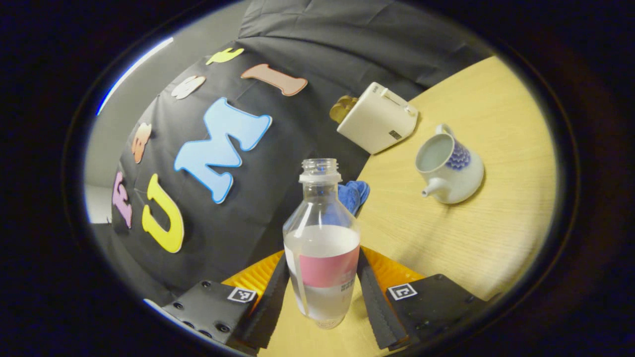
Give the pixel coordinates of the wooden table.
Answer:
(476, 238)

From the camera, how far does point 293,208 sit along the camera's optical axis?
0.536m

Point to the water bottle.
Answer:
(322, 248)

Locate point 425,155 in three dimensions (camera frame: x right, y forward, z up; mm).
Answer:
(134, 163, 37)

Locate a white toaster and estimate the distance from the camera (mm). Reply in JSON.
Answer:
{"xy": [378, 118], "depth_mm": 346}

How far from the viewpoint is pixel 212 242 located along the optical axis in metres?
0.480

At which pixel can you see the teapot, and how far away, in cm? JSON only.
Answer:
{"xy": [449, 171], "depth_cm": 12.3}

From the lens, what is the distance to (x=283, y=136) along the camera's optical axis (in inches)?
21.38

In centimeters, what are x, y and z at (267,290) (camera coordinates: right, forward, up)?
(-3.2, 7.3, -7.8)

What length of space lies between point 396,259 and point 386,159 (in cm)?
34.5

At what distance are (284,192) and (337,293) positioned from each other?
45.6 cm

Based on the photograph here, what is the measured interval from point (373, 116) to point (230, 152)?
489 mm

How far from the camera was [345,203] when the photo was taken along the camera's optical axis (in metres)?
0.464

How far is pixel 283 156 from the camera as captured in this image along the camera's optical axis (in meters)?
0.539

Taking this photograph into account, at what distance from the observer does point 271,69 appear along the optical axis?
55.1 cm

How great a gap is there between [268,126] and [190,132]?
0.369 meters

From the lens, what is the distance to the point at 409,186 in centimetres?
28.0

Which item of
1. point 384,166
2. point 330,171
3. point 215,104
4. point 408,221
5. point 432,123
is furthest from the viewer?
point 215,104

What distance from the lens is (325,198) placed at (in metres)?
0.114

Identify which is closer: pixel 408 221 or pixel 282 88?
pixel 408 221

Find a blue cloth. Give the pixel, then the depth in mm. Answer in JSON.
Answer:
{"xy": [353, 194], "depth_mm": 432}

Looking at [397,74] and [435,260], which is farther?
[397,74]
